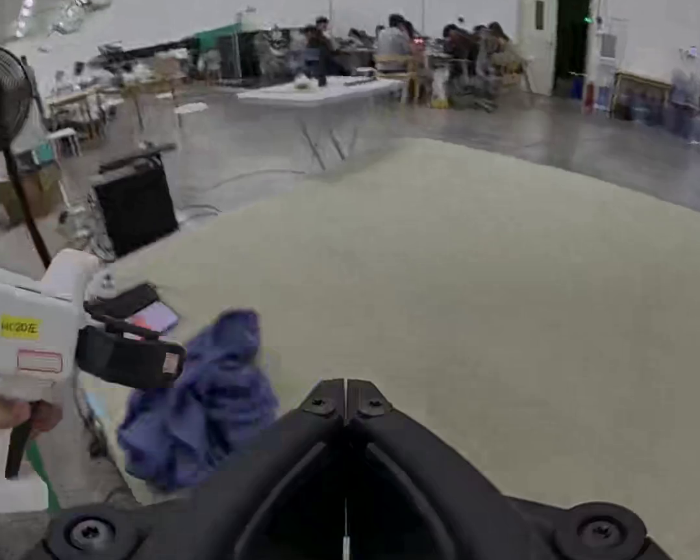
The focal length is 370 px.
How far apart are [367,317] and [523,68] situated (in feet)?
20.005

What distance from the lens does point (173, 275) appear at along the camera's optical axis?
2.427 ft

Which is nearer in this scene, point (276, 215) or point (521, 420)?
point (521, 420)

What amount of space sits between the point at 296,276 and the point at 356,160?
0.701m

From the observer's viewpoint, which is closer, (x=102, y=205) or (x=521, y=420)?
(x=521, y=420)

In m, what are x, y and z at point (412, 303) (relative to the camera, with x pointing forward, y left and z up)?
(0.661, -0.111, -0.044)

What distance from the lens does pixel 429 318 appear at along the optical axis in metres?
0.627

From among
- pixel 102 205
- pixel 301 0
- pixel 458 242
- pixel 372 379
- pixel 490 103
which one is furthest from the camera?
pixel 301 0

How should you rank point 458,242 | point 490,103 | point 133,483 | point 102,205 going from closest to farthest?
1. point 133,483
2. point 458,242
3. point 102,205
4. point 490,103

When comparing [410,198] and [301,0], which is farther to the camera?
[301,0]

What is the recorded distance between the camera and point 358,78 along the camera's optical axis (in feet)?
5.068

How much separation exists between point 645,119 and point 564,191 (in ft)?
18.065

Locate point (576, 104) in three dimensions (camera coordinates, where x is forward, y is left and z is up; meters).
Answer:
(5.133, -4.001, 2.888)

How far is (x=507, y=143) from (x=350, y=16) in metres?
6.163

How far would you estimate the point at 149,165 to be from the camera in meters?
1.591

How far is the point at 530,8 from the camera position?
483.4 cm

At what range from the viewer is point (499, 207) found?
3.126ft

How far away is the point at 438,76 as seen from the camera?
428.3 centimetres

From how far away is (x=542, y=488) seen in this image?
0.372 metres

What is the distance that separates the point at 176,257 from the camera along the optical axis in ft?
2.620

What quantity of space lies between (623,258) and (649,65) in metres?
6.470

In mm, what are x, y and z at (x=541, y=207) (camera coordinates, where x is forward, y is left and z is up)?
(945, -546, 190)

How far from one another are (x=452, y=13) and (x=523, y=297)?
7349mm
